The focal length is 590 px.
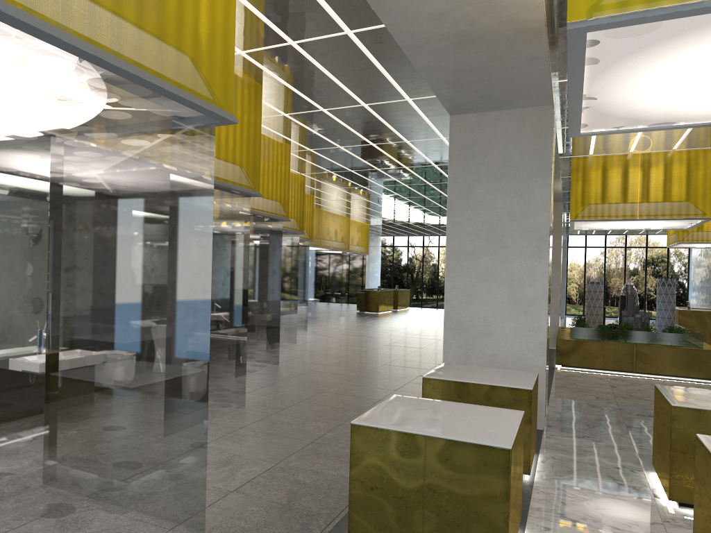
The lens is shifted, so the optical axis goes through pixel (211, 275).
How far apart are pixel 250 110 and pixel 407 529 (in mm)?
7520

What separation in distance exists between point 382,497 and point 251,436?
3.86 metres

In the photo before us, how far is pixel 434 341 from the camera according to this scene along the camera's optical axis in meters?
22.8

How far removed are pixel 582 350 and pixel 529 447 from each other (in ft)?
37.1

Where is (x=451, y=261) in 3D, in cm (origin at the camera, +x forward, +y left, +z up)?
(1054, -427, 24)

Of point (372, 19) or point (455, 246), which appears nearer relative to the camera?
point (372, 19)

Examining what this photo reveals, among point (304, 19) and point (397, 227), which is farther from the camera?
point (397, 227)

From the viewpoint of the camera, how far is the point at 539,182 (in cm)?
984

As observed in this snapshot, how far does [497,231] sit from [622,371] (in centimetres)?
947

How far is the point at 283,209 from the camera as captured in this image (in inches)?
612

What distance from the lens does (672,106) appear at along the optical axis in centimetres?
562

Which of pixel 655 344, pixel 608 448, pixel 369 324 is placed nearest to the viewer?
pixel 608 448

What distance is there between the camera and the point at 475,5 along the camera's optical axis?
6281 millimetres

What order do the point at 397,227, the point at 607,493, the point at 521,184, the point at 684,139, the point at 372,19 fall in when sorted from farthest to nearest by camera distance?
the point at 397,227
the point at 684,139
the point at 521,184
the point at 372,19
the point at 607,493

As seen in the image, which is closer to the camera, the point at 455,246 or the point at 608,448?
the point at 608,448

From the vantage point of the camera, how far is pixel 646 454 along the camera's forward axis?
856 cm

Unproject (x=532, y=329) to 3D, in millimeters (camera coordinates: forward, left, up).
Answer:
(9873, -5351, -897)

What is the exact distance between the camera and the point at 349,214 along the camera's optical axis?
33.5 meters

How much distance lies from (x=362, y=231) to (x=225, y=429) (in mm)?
30891

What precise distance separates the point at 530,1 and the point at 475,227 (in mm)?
4805

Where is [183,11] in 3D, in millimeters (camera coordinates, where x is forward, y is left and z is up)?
(4841, 220, 2158)

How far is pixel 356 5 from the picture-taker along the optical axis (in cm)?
754

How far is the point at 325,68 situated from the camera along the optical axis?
9.88 m
